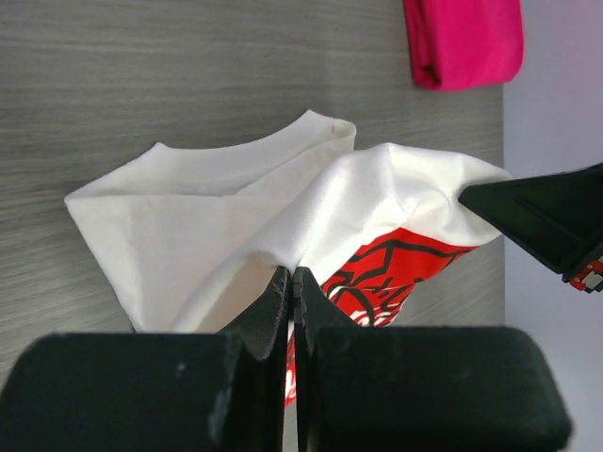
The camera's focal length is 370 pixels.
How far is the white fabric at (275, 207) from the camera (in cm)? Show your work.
Physical size ≈ 24.7 cm
Opposite edges: (100, 265), (448, 152)
Apparent size = √((448 − 100)² + (265 − 152)²) = 366 px
Distance from the camera = focal length × physical size ÷ apparent size = 370 × 24.7 ÷ 366 = 25.0 cm
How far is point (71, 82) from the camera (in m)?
0.230
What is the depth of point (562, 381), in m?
0.662
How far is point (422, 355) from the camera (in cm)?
3.3
